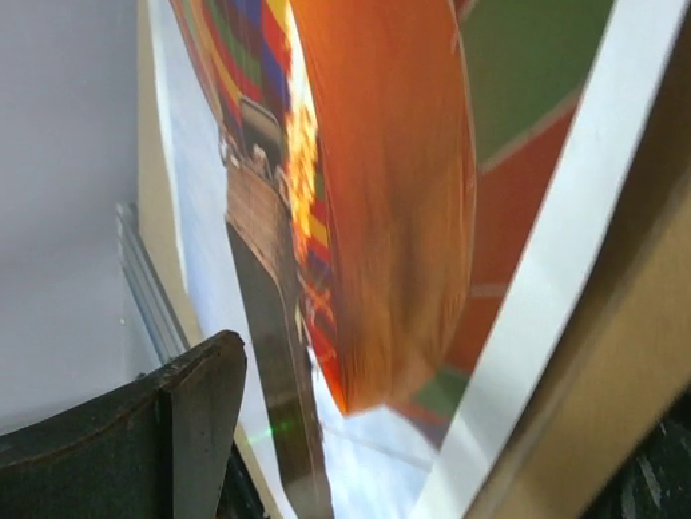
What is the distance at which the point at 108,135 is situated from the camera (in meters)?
0.568

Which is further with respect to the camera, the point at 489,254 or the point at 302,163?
the point at 302,163

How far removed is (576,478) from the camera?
0.355ft

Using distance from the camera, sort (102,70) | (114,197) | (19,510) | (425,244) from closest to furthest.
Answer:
(19,510)
(425,244)
(102,70)
(114,197)

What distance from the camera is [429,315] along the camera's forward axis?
142 millimetres

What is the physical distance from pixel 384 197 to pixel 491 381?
54mm

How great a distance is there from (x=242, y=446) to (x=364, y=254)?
269mm

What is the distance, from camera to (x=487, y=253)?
116 millimetres

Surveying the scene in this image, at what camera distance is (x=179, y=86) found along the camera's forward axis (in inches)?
11.30

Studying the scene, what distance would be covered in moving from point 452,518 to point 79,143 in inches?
20.54

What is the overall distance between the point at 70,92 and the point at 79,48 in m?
0.041

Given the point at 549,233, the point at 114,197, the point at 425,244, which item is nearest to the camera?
the point at 549,233

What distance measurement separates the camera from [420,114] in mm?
127

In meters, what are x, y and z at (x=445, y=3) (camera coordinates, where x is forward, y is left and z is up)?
(0.113, -0.020, 0.050)

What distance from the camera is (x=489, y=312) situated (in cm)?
12.0

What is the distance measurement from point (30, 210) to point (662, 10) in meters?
0.613

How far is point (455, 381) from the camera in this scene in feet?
0.451

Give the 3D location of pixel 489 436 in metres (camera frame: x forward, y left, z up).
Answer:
(0.129, -0.033, -0.040)

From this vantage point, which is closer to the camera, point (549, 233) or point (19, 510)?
point (19, 510)

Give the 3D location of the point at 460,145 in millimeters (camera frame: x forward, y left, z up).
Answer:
(117, -23, 23)

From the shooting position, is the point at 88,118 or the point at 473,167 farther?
the point at 88,118

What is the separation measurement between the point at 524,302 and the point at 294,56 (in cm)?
10.9

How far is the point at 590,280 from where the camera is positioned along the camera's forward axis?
0.093m
